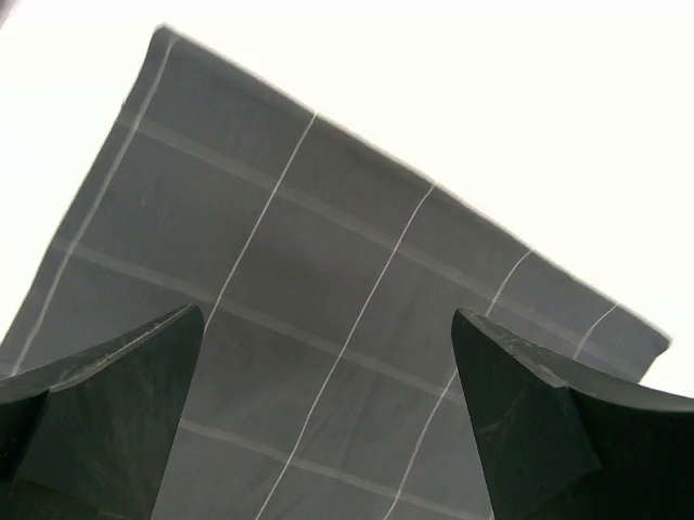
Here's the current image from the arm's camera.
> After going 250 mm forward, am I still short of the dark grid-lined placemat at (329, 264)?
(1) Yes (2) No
(2) No
